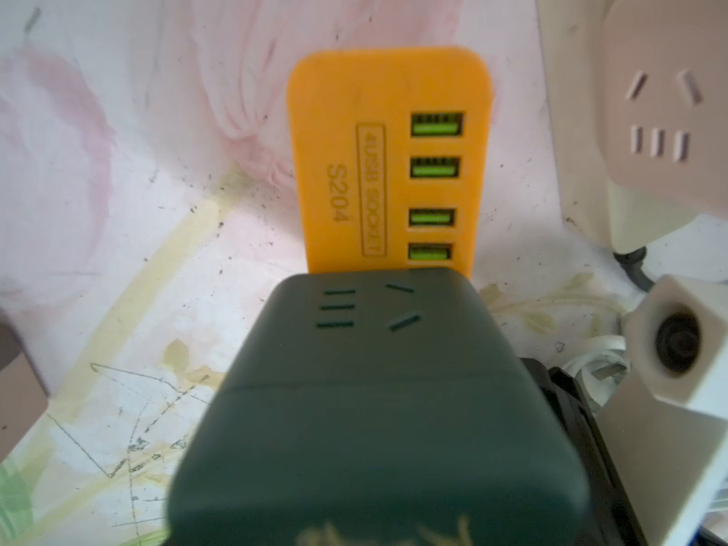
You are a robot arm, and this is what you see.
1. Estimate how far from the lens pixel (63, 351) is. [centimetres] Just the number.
14.7
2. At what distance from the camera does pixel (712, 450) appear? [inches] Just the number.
3.4
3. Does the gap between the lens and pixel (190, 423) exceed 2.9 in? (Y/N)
Y
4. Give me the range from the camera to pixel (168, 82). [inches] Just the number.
4.2
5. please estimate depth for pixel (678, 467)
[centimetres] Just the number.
9.7
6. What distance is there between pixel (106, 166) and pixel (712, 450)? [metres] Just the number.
0.217
